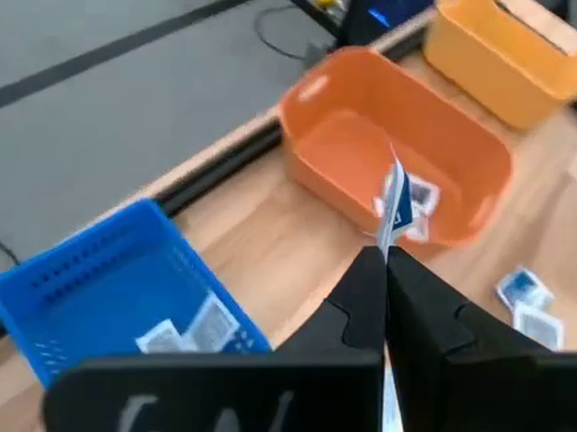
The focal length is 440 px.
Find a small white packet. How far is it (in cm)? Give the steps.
Position in the image: (540, 326)
Endpoints: (512, 313), (563, 338)
Size in the image = √((563 - 512)² + (338 - 313)²) = 57 px
Physical size ≈ 5.5 cm
Depth = focal length · physical size / size in the image = 440 · 5.5 / 57 = 42.5 cm
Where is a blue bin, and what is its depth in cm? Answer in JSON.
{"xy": [122, 278], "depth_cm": 33.7}
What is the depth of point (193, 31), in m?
1.665
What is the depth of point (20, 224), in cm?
114.1
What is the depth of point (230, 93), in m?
1.548
